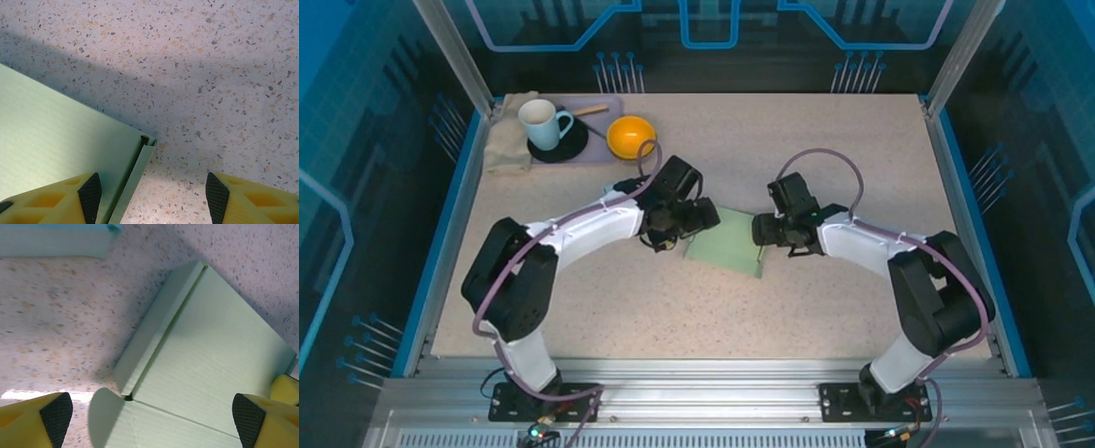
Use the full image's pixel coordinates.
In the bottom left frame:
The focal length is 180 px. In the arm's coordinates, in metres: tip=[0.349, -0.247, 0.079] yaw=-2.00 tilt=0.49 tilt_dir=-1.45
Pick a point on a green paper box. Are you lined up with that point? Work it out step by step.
Green paper box: pixel (210, 354)
Going straight down, the gripper lands at: (133, 378)
Error right in the picture ≈ 0.059 m
Error up in the picture ≈ 0.010 m
Picture right, in the arm's axes = (cos(yaw), sin(yaw)) = (cos(-2.00), sin(-2.00)) = (-0.416, -0.909)
Picture up, in the arm's axes = (-sin(yaw), cos(yaw)) = (0.909, -0.416)
Move = error right · picture right + error up · picture up = 0.059 · (-0.416, -0.909) + 0.010 · (0.909, -0.416) = (-0.015, -0.058) m
Goal = tip + move = (0.349, -0.247) + (-0.015, -0.058) = (0.334, -0.305) m
Distance to move = √((-0.015)² + (-0.058)²) = 0.060 m
Lined up (within 0.02 m)? 0.060 ≥ 0.02, so no
